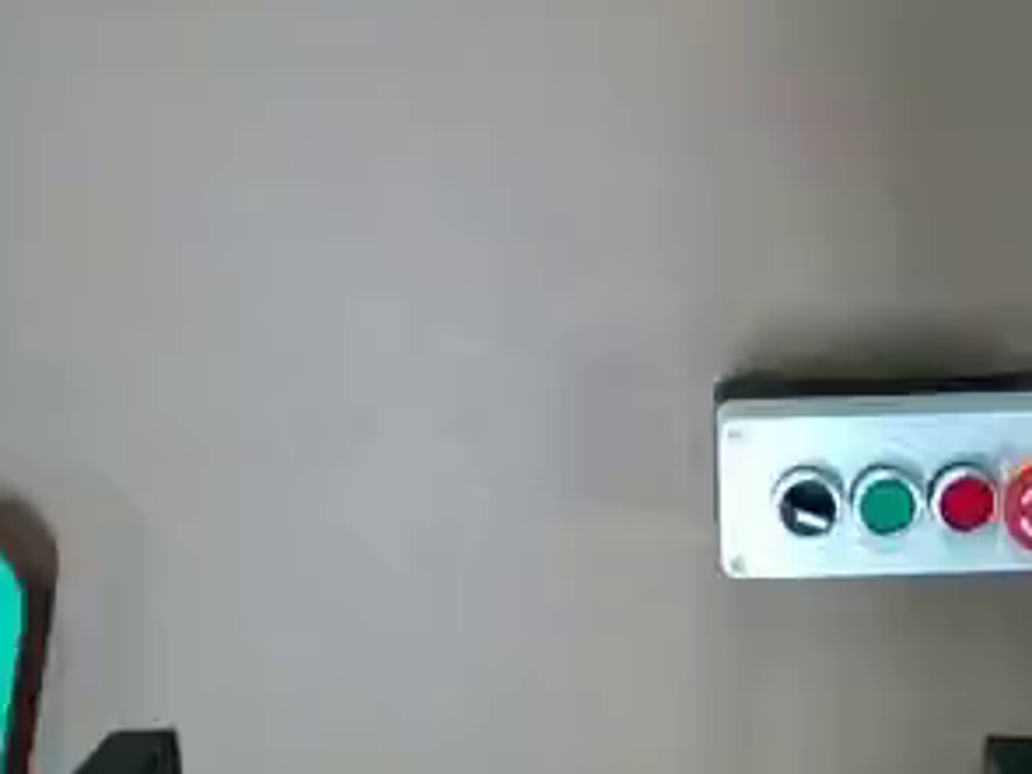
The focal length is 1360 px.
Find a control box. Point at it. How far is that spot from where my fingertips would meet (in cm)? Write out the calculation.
Where the fingertips would meet: at (591, 758), depth ~ 15.6 cm
Control box: at (841, 481), depth ~ 57.5 cm
Ahead = object depth - fingertip depth = 57.5 - 15.6 = 41.9 cm
Right of the fingertips ~ 8.3 cm
Down from the fingertips ~ 1.9 cm
Distance = sqrt(ahead**2 + right**2 + down**2) = sqrt(41.9**2 + 8.3**2 + 1.9**2) = 42.8 cm
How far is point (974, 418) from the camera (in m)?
0.573
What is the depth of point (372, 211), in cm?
62.2
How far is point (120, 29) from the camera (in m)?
0.607
